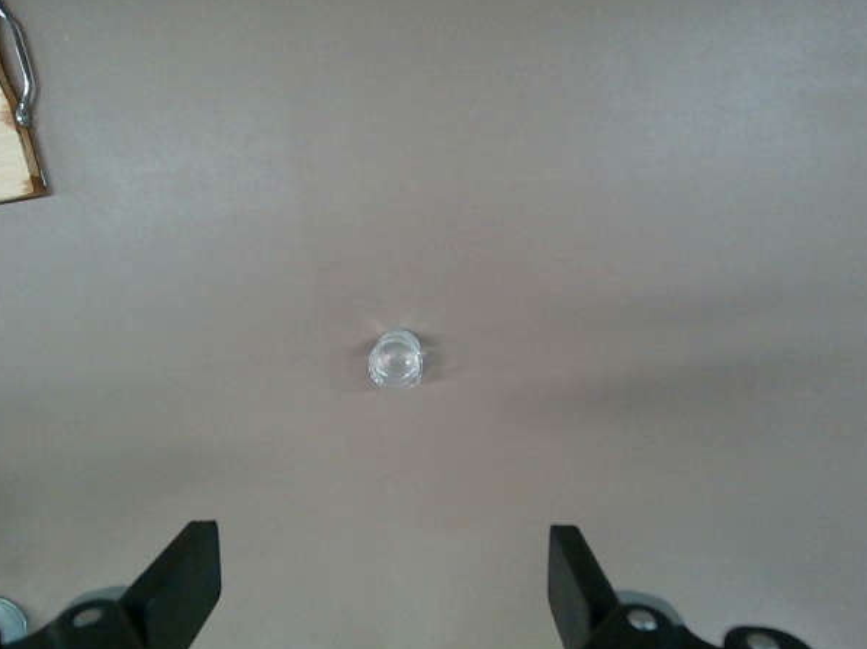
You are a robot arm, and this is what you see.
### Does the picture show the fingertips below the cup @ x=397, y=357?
Yes.

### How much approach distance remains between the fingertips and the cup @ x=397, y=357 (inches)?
Around 14.9 in forward.

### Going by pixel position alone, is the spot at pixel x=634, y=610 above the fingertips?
No.

